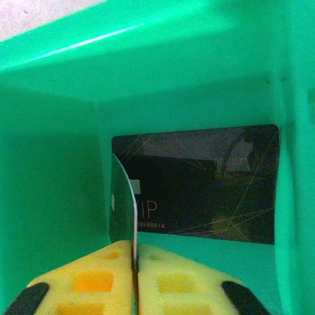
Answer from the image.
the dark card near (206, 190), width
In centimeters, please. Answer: 6.8
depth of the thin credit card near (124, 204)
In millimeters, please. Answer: 128
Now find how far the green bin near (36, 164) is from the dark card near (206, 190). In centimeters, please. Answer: 8.4
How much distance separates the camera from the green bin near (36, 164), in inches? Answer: 4.6
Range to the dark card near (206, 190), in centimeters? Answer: 13.1
